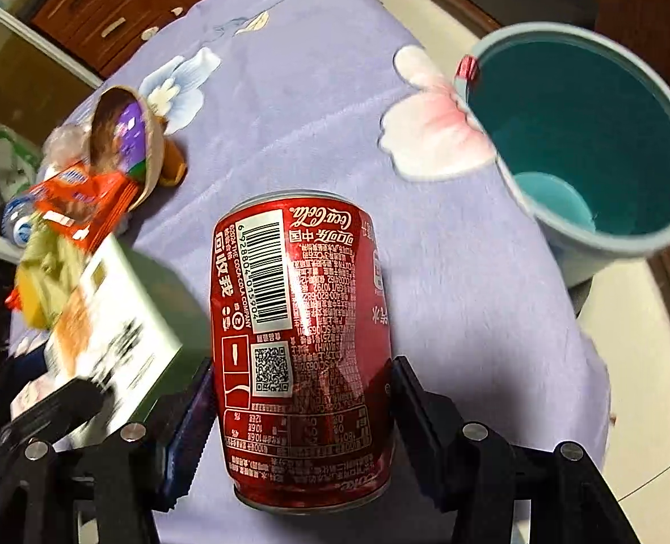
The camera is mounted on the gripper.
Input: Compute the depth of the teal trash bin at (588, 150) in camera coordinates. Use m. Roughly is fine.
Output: about 0.33 meters
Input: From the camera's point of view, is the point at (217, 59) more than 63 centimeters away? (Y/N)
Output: N
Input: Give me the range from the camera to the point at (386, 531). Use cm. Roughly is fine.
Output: about 13 centimeters
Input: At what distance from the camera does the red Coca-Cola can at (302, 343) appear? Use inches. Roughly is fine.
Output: about 4 inches
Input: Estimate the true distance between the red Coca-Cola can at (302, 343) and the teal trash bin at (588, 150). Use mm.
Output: about 443 millimeters
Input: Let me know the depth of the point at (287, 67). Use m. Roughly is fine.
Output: about 0.25 meters
